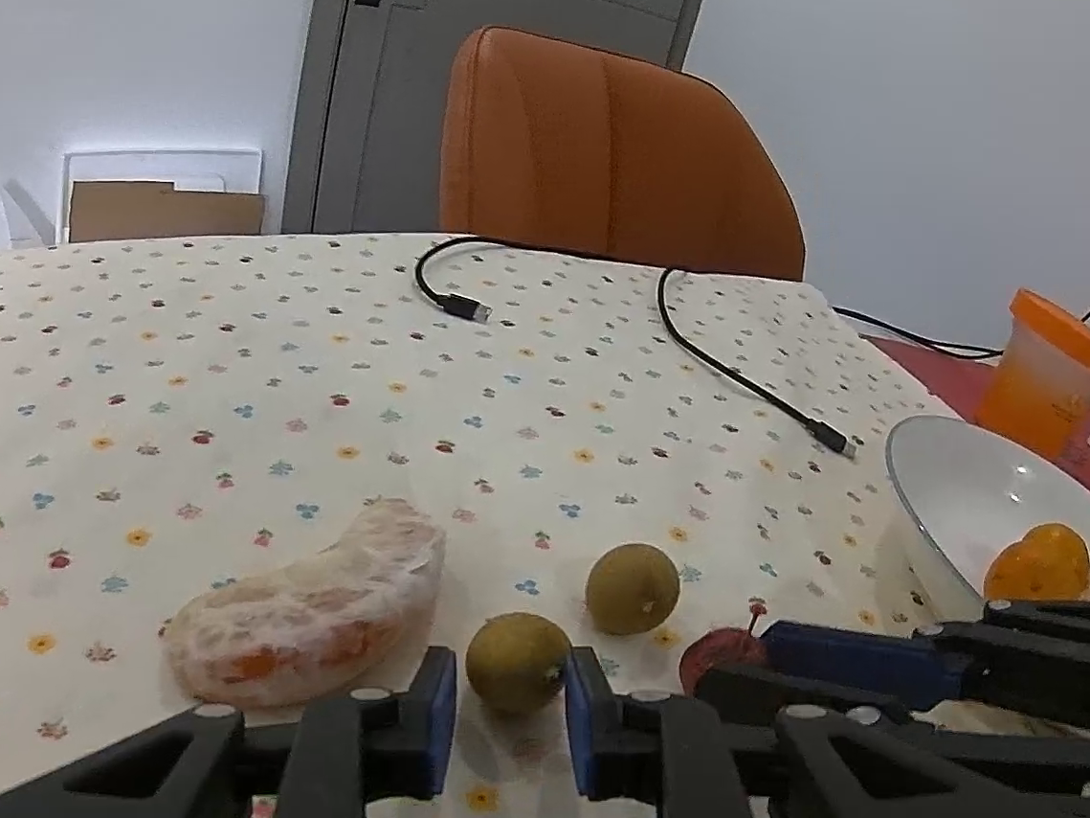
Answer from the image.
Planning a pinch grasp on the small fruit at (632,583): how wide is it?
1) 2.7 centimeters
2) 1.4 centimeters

1

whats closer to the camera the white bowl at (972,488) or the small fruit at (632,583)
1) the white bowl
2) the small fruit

2

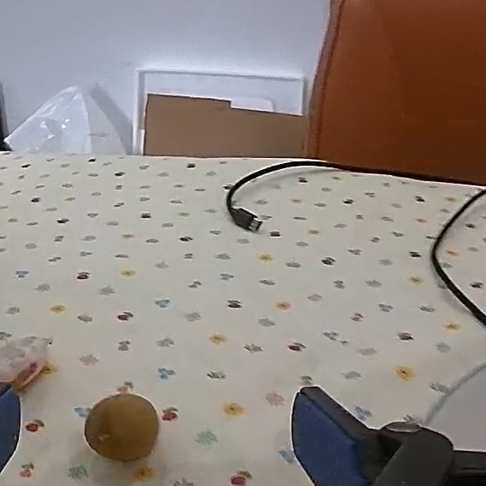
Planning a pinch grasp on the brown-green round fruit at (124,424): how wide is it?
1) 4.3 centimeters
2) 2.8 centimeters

2

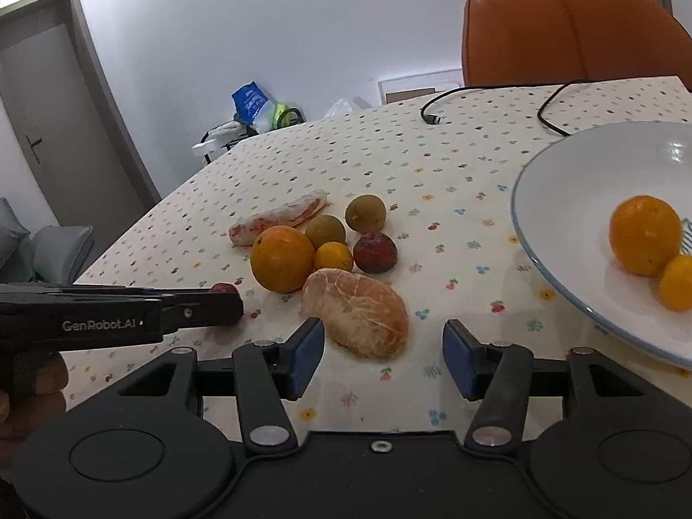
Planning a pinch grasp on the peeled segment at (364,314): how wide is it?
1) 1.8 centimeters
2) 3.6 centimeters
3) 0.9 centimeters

2

